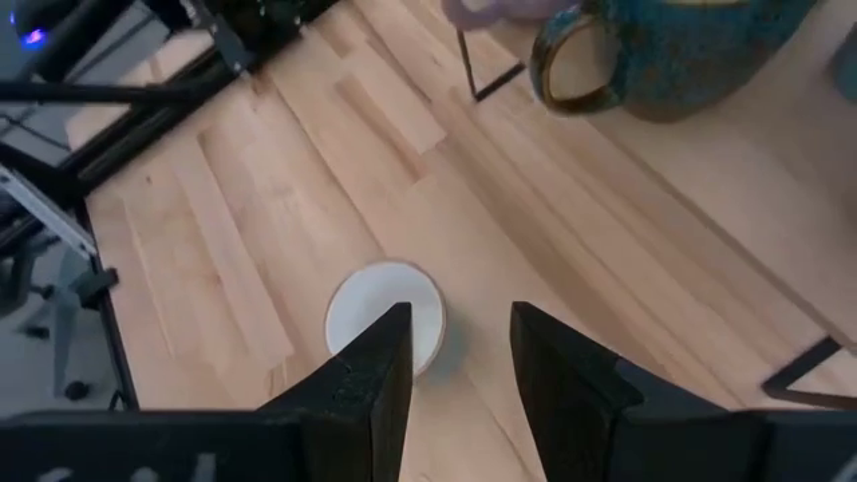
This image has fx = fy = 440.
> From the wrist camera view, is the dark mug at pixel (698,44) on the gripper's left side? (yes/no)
no
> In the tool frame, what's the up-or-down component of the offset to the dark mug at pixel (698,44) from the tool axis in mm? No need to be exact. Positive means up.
72
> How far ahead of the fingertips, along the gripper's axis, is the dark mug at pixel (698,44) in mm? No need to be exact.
131
